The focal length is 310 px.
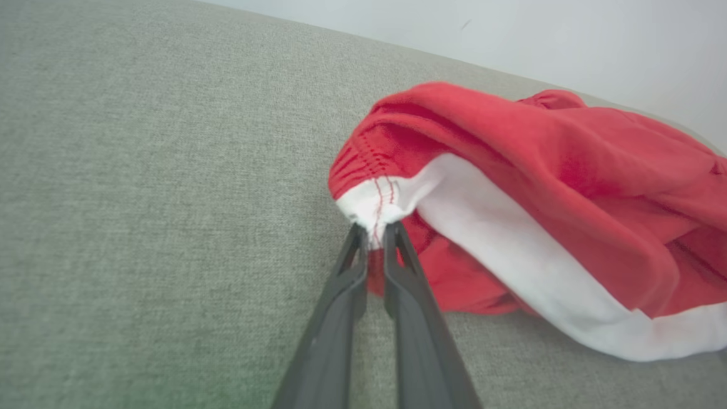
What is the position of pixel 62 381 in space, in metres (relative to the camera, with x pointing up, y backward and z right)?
(-0.050, -0.080, -0.086)

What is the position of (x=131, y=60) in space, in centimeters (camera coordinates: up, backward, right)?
(8.1, -17.1, -13.0)

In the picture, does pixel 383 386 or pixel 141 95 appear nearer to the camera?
pixel 383 386

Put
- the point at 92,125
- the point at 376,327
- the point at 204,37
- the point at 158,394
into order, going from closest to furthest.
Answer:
the point at 158,394 < the point at 376,327 < the point at 92,125 < the point at 204,37

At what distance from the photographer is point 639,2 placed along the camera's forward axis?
1.540 ft

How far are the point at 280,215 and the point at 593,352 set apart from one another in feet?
0.515

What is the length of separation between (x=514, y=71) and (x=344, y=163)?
565 millimetres

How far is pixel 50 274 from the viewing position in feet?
0.310

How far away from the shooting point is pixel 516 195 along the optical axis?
10.1cm

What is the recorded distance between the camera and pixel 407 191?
0.098 meters

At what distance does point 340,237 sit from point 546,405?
0.109 metres

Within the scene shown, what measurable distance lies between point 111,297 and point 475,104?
131 mm

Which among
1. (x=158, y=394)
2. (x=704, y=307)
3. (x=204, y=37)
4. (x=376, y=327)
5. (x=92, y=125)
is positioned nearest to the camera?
(x=158, y=394)

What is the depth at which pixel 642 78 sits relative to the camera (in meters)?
0.577

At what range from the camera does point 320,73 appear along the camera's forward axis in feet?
0.701

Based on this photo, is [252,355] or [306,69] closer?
[252,355]

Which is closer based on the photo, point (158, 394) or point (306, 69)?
point (158, 394)

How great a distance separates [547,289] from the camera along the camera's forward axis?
0.351 ft

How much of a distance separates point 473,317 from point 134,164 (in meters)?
0.157

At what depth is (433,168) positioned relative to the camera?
101 millimetres

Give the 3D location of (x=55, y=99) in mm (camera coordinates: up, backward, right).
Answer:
(49, -139, -144)

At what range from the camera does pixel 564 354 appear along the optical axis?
0.415 feet

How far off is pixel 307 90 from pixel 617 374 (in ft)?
0.742
